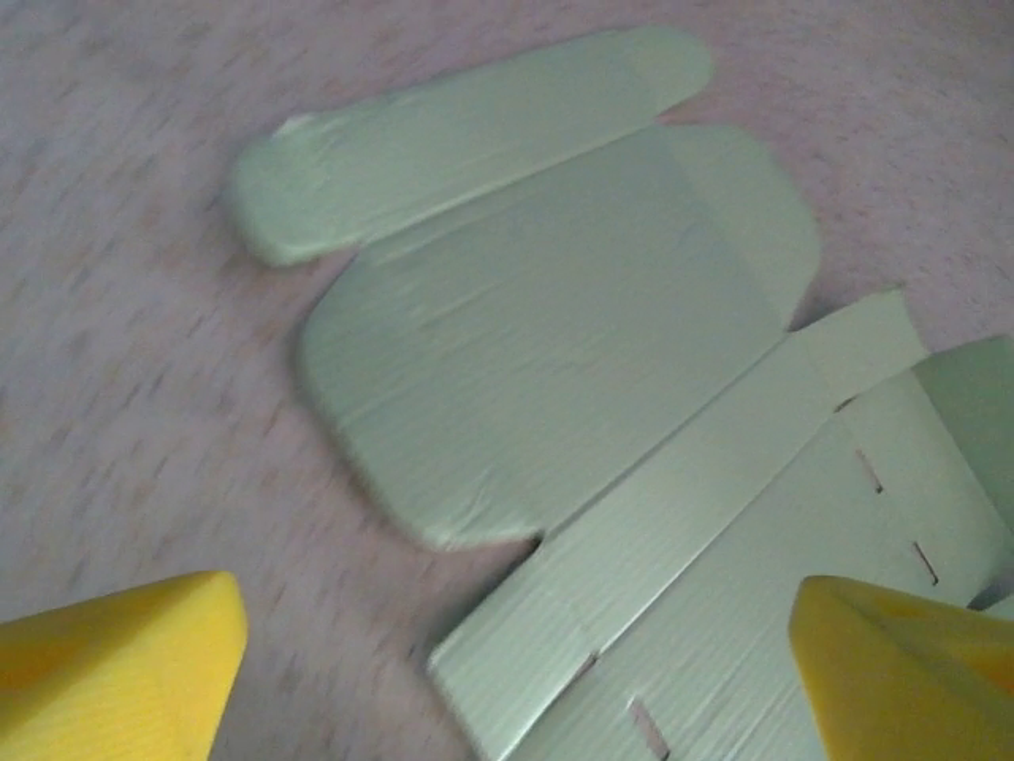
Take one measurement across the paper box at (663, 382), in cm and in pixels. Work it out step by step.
Physical size ~ 24.3 cm
Edges: (518, 58), (796, 677)
Size in the image = sqrt((796 - 518)**2 + (677 - 58)**2) = 679 px
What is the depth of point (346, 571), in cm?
15.9
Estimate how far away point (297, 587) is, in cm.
15.3
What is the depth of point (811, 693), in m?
0.09
